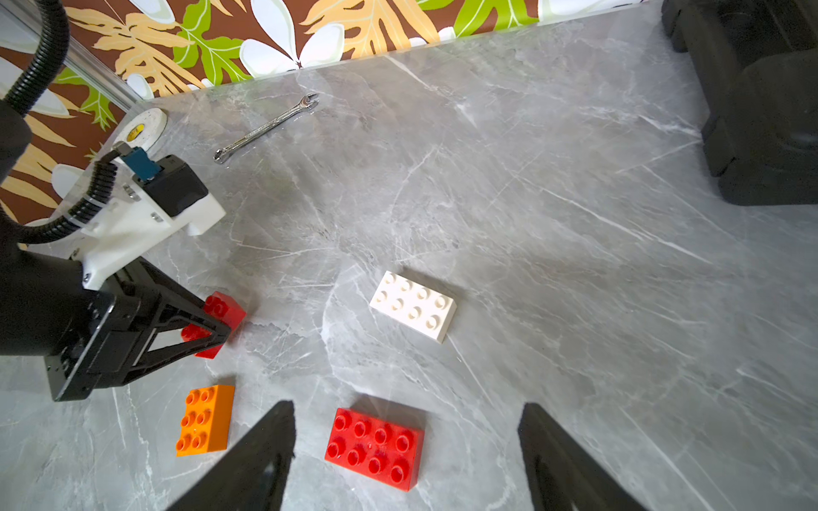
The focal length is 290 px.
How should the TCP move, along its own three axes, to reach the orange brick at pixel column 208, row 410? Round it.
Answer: 17 cm left; 13 cm down; 10 cm forward
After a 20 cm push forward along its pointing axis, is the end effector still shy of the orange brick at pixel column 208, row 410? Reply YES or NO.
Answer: NO
